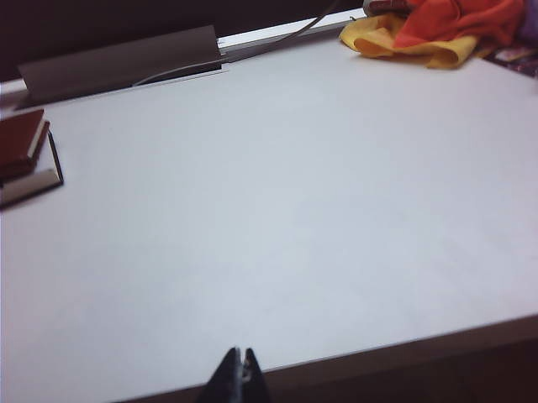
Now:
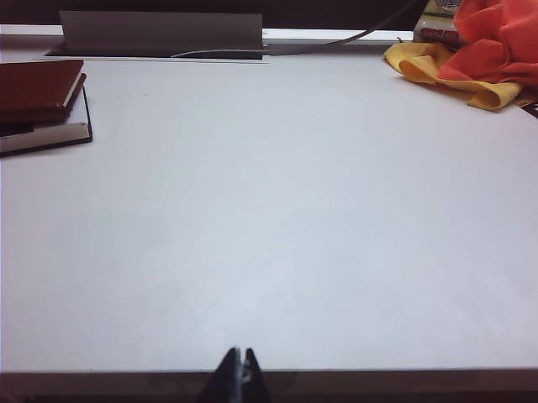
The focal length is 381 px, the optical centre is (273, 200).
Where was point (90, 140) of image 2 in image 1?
[61, 183]
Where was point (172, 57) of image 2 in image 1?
[133, 86]
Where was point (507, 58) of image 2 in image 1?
[457, 12]
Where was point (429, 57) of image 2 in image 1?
[382, 29]
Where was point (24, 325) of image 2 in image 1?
[16, 377]
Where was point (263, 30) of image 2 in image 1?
[219, 40]
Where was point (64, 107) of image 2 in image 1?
[29, 157]
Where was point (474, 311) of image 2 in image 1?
[455, 271]
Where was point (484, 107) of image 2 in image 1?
[444, 66]
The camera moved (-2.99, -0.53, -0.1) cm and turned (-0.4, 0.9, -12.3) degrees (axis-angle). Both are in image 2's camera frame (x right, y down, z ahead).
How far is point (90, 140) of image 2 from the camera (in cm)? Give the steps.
Match in image 1: (61, 183)
Lens distortion: small
With the camera's turn undone = (61, 183) rotated by (0.4, -0.9, 12.3) degrees = (62, 134)
Parallax in x = 62 − 90 = -28 px
Pixels from centre = 62 − 273 = -211 px
Depth = (focal length × move right − pixels from centre × move ahead) / parallax = (381 × (-2.99) − (-211) × (-0.1)) / (-28) = (-1139.19 − 21.1) / (-28) = -1160.29 / (-28) = 41.4 cm
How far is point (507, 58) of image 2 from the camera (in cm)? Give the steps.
Match in image 1: (457, 12)
Lens distortion: small
With the camera's turn undone = (457, 12) rotated by (0.4, -0.9, 12.3) degrees = (486, 53)
Parallax in x = 486 − 507 = -21 px
Pixels from centre = 486 − 273 = 213 px
Depth = (focal length × move right − pixels from centre × move ahead) / parallax = (381 × (-2.99) − 213 × (-0.1)) / (-21) = (-1139.19 − (-21.3)) / (-21) = -1117.89 / (-21) = 53.2 cm
